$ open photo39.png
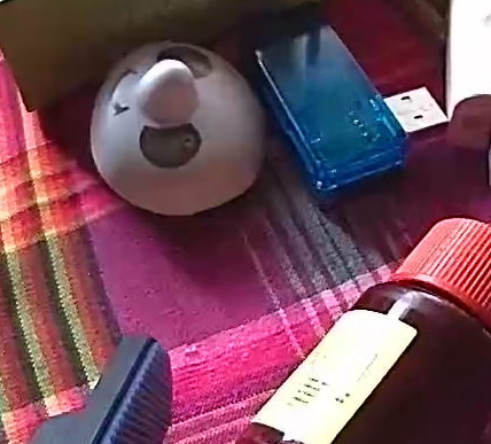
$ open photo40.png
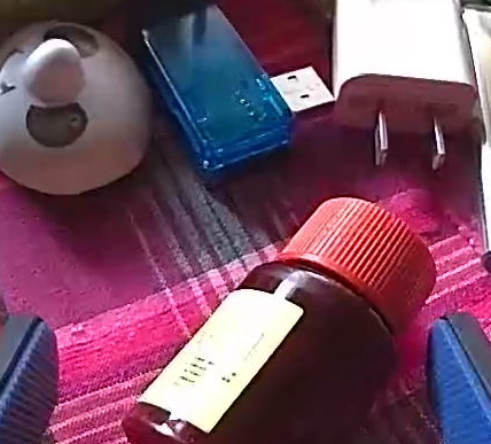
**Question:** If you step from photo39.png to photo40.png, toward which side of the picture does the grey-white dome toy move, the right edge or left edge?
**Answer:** left edge

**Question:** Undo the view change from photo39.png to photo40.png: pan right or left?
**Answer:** left

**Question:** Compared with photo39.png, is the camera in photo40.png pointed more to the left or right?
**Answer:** right

